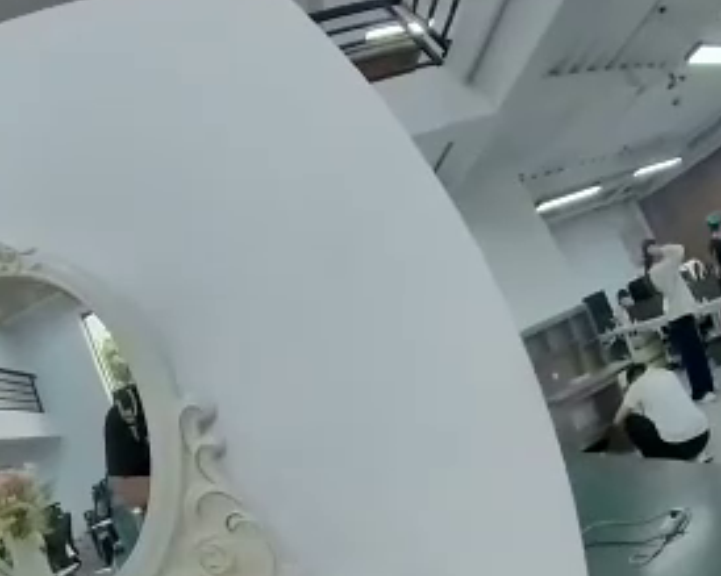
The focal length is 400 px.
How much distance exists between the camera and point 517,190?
14.742 ft

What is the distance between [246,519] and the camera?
474 millimetres

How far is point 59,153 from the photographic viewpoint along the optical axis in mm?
634

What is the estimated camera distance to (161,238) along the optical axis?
0.612m

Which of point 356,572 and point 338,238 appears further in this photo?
point 338,238

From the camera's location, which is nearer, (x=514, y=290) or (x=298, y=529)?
(x=298, y=529)

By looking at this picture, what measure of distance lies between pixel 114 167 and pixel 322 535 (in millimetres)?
717

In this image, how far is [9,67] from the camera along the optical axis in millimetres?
706

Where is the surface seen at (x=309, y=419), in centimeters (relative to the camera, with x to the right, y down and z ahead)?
(-6.7, 18.8, 56.7)

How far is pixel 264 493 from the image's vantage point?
512 mm

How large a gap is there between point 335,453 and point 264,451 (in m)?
0.105

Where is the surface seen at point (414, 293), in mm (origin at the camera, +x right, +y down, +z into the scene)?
(84, 7, 680)

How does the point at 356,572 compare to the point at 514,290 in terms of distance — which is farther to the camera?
the point at 514,290

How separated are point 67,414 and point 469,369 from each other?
0.673 meters

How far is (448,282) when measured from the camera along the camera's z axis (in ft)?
2.309

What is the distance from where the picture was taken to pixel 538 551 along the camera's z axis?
1.954 feet

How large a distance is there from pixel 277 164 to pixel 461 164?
3.151m
